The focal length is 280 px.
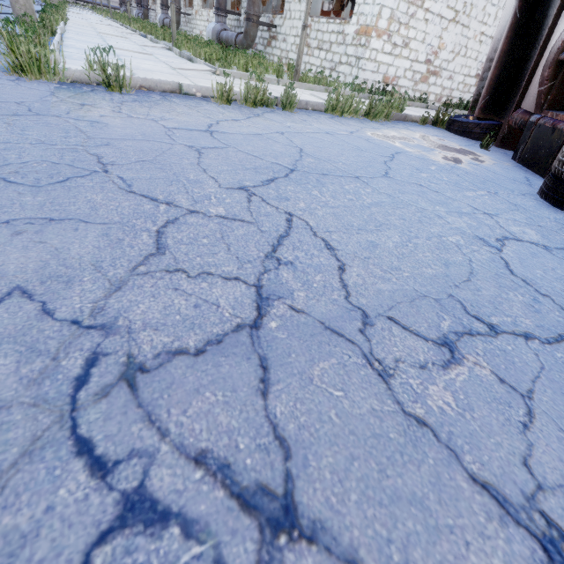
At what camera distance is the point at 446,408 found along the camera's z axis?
89cm

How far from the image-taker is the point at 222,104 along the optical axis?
4066mm

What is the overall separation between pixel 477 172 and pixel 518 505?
400cm

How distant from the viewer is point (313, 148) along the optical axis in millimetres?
3066

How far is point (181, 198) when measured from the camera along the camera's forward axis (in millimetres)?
1644

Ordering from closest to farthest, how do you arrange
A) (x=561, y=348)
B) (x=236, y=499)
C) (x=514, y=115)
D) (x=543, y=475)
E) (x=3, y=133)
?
(x=236, y=499) < (x=543, y=475) < (x=561, y=348) < (x=3, y=133) < (x=514, y=115)

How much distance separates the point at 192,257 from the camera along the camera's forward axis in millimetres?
1240

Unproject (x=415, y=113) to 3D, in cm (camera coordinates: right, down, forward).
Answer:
(394, -498, 833)

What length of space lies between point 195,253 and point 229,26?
67.3 feet

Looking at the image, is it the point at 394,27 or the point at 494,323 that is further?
the point at 394,27

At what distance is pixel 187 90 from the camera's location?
13.3 feet

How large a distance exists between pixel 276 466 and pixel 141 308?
66 cm

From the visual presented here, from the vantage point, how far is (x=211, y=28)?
1438 centimetres

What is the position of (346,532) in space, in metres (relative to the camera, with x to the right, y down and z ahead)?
(0.14, 0.54, 0.61)

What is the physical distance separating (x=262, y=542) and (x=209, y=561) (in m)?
0.10

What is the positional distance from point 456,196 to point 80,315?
3.03 meters

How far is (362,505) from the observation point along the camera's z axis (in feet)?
2.14

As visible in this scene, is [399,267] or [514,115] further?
[514,115]

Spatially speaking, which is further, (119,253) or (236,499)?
(119,253)

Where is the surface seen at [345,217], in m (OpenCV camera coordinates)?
(0.42, -0.43, 1.85)

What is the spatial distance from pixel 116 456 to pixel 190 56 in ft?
33.8

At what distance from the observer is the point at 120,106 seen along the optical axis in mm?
2986

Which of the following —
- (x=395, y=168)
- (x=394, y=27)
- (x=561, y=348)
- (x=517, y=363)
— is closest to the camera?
(x=517, y=363)
